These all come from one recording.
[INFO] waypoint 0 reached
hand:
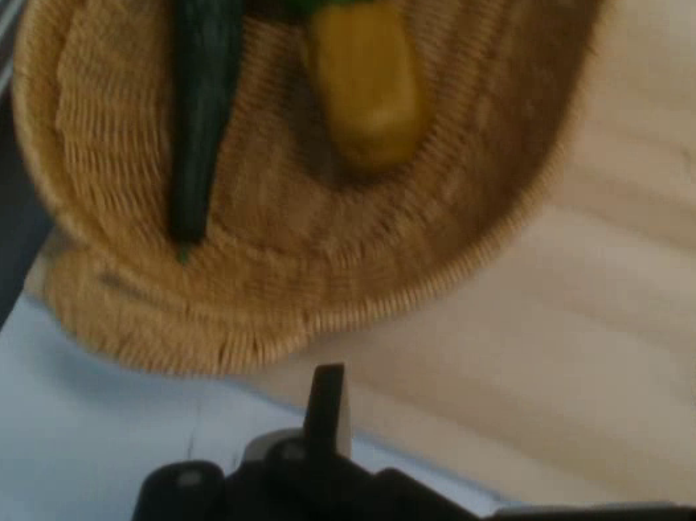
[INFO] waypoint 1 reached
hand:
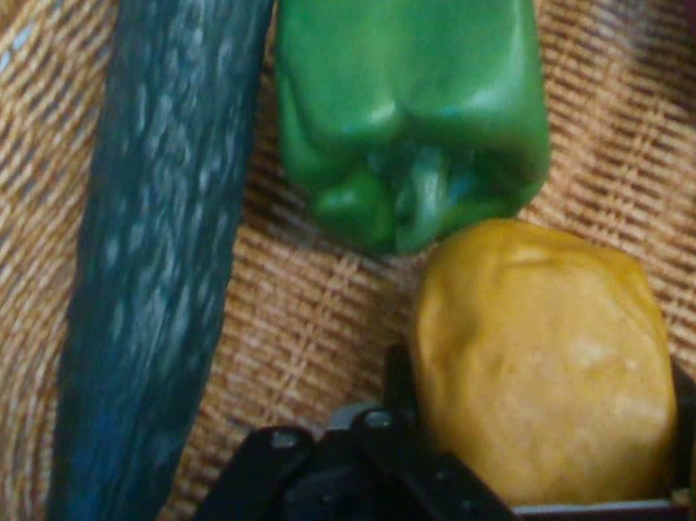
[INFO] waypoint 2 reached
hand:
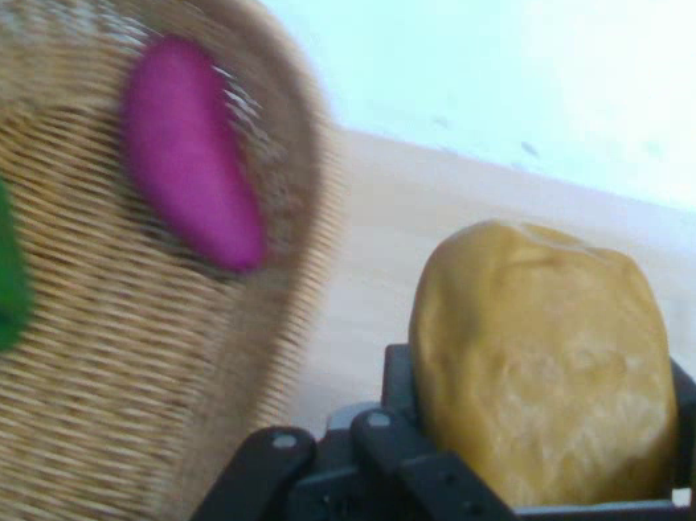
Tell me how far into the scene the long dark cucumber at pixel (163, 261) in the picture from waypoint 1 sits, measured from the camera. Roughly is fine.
around 7 in
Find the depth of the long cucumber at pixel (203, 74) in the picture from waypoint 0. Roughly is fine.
around 16 in
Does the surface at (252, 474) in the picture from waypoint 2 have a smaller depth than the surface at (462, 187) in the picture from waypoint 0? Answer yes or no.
yes
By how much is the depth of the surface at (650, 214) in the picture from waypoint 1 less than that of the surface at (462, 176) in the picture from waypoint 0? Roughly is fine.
8 in
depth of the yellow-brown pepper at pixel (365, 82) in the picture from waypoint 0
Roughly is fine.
around 16 in
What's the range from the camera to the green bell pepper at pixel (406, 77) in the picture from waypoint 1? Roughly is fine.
around 7 in
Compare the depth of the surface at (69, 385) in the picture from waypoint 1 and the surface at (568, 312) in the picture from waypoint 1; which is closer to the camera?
the surface at (568, 312) in the picture from waypoint 1
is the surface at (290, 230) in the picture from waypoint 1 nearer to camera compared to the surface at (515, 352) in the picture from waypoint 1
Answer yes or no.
no
